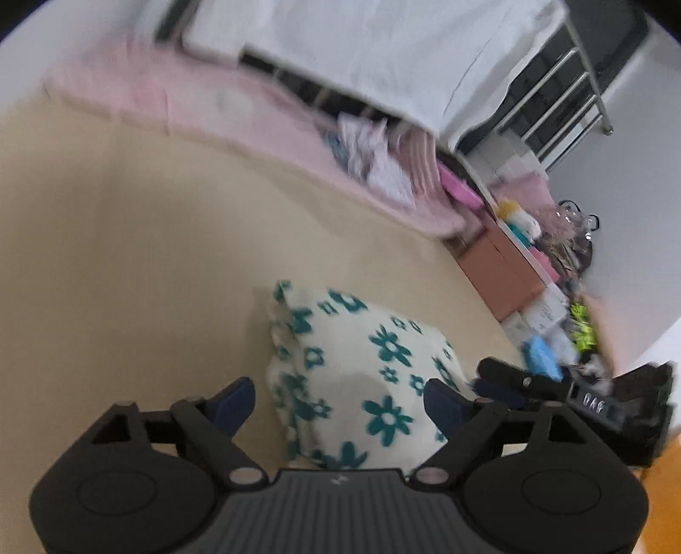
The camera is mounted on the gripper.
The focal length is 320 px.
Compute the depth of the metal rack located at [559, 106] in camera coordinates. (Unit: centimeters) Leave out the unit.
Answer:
77.2
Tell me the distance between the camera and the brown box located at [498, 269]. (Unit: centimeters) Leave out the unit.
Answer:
61.2
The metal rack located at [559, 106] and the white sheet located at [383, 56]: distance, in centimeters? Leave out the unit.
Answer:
76.9
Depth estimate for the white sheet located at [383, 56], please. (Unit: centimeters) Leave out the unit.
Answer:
54.4
